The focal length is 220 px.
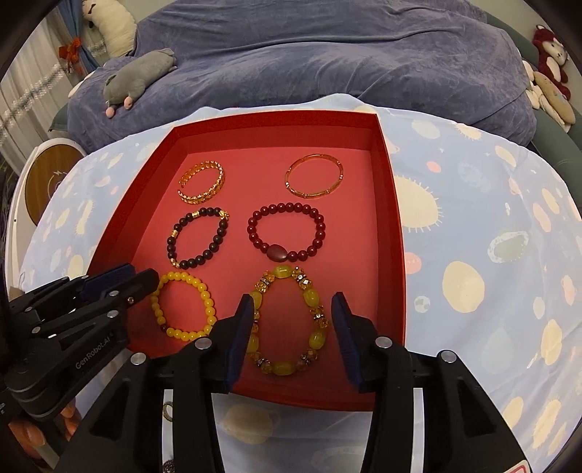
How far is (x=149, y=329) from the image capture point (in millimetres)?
156

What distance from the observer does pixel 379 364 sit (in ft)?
0.220

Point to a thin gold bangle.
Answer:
(314,175)

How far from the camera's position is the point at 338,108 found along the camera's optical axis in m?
0.279

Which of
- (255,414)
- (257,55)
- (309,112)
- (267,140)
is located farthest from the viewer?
(257,55)

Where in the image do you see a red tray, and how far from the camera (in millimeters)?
(395,204), 132 millimeters

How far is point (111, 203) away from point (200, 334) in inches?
10.10

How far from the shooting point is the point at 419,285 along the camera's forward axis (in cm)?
15.3

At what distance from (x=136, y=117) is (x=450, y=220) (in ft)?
3.515

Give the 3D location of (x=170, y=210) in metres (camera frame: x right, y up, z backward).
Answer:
(-0.132, 0.037, -0.219)

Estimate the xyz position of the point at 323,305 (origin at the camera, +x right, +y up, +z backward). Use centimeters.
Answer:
(2.2, -4.3, -15.5)

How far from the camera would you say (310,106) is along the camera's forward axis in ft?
0.970

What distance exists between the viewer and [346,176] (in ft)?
0.693

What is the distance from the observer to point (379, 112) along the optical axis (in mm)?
262

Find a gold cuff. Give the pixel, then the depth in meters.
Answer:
(201, 181), 0.235 meters

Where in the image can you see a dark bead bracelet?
(198, 237)

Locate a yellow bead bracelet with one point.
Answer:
(184, 307)

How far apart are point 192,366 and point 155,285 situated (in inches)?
4.58

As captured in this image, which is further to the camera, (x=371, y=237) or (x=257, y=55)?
(x=257, y=55)

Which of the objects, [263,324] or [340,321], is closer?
[340,321]

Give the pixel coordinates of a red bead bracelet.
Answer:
[286,233]

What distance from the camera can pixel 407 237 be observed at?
17.3 cm

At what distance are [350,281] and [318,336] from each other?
47mm
